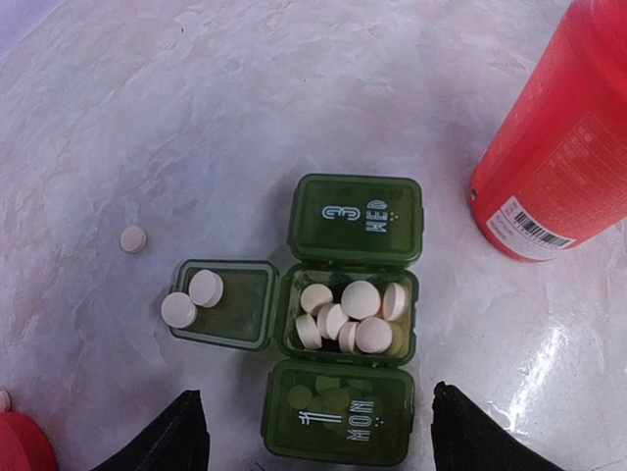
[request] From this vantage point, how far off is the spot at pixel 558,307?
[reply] Approximately 114 millimeters.
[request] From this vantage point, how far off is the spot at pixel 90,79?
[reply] Approximately 176 millimeters.
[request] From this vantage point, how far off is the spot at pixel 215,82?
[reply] Approximately 162 millimeters.
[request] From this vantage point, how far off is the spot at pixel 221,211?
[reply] Approximately 137 millimeters.
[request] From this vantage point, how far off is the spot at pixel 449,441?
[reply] Approximately 80 millimeters.
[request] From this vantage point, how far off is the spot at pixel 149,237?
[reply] Approximately 135 millimeters.
